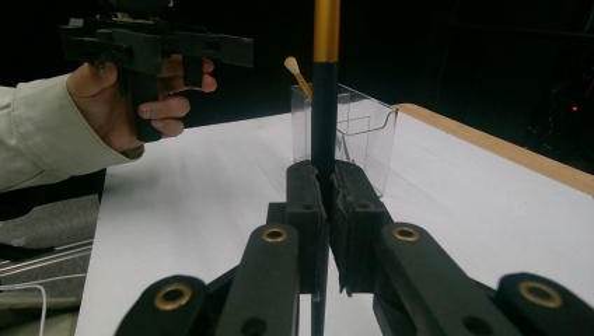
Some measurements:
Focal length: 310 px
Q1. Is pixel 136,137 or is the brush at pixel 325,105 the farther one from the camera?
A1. pixel 136,137

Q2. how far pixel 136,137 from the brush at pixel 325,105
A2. 0.284 m

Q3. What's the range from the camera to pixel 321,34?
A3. 0.074 m

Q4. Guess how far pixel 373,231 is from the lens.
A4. 0.073 m

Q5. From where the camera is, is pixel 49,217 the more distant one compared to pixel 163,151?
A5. yes

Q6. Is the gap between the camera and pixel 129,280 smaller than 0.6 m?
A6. yes

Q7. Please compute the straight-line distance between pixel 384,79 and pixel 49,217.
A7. 1.666 m

